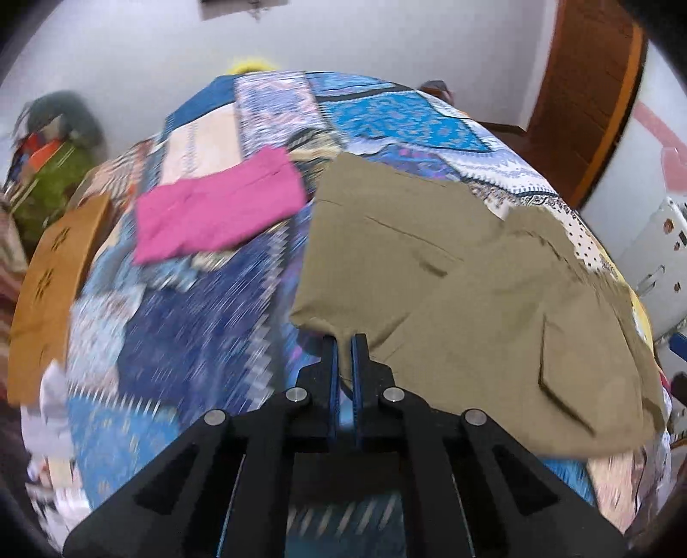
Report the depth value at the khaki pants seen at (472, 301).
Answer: About 14.0 centimetres
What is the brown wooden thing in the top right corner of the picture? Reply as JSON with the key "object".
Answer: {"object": "door"}
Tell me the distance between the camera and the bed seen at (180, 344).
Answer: About 20.3 centimetres
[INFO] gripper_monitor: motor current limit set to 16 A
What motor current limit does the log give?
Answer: 16 A
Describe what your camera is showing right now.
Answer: Your black gripper is at a khaki garment lying on a blue patchwork-patterned bed cover, with a folded pink cloth beside it and a wooden door in the background.
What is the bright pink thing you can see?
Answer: A folded piece of cloth
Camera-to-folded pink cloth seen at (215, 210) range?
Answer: About 32.9 centimetres
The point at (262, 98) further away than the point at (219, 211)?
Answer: Yes
